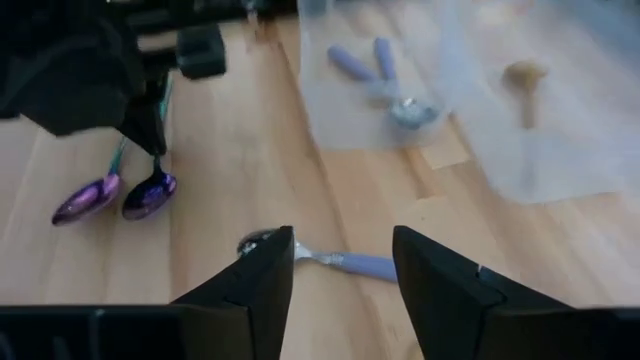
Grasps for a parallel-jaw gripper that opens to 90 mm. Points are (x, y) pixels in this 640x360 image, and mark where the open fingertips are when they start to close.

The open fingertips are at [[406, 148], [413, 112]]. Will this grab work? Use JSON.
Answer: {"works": true}

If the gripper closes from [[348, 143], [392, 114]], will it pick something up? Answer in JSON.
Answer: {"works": false, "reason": "slips"}

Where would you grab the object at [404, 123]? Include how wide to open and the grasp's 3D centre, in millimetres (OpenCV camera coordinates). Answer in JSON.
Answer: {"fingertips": [[373, 138], [442, 109]], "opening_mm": 84, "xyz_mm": [92, -58, 322]}

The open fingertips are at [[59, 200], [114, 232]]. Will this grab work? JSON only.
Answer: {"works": true}

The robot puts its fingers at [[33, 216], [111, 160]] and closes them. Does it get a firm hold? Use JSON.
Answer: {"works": false, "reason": "misses"}

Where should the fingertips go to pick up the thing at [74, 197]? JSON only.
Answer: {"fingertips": [[90, 171], [107, 241]]}

